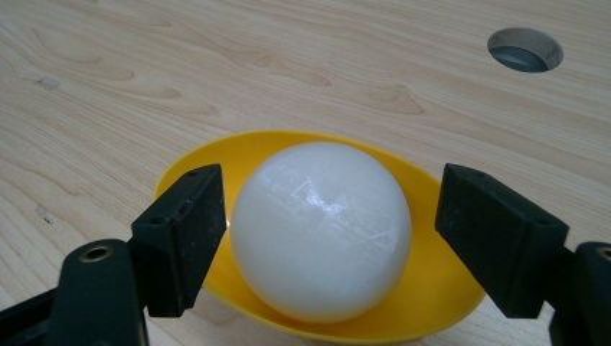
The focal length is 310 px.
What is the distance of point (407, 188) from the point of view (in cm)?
12.7

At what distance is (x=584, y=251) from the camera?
61 mm

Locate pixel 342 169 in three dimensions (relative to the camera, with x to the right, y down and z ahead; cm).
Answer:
(1.4, -0.1, 11.5)

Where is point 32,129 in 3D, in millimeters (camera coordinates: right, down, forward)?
(-201, -32, 229)

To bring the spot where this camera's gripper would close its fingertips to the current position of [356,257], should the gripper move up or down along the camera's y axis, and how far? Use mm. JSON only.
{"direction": "down", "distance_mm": 20}

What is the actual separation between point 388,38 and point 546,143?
0.440ft

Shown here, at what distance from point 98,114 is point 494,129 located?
10.84 inches

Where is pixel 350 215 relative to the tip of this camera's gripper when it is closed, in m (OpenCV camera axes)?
(0.007, 0.008, -0.006)

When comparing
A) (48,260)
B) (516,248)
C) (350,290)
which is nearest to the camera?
(516,248)

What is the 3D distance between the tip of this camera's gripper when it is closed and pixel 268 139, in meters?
0.041

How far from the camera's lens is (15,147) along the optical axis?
0.221 m

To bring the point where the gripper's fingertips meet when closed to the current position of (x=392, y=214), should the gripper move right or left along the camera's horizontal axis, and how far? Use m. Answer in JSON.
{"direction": "right", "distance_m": 0.021}

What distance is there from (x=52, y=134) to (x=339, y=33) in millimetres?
229

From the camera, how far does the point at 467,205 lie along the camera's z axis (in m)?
0.084

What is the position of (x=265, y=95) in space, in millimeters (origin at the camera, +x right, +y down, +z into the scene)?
(-28, -55, 226)

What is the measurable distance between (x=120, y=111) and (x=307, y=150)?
0.585 ft

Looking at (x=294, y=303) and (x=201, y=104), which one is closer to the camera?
(x=294, y=303)

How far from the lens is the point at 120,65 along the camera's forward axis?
25.7 cm

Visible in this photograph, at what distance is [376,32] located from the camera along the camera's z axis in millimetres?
253

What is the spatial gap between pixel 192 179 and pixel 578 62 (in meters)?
0.272

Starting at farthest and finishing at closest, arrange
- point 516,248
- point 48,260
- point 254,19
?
point 254,19 > point 48,260 > point 516,248

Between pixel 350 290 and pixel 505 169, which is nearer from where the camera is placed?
pixel 350 290

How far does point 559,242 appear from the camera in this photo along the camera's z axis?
65 mm

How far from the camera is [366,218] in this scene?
0.105 metres

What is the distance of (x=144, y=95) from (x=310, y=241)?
19.9 cm

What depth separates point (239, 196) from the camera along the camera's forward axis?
0.336 ft

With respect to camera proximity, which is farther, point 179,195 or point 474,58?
point 474,58
